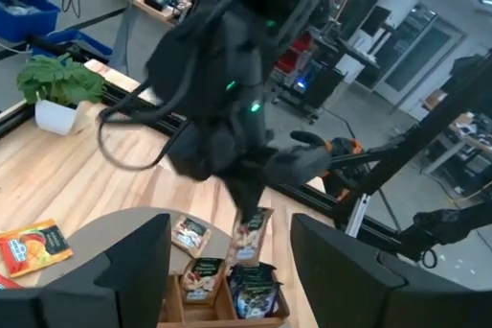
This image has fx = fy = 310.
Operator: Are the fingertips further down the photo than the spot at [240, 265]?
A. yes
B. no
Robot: B
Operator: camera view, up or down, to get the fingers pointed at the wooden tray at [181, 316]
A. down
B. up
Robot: A
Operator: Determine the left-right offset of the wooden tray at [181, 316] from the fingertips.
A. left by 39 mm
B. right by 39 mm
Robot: A
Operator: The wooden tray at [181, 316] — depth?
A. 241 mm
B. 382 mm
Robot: B
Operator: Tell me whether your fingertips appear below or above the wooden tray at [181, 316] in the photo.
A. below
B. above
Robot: B
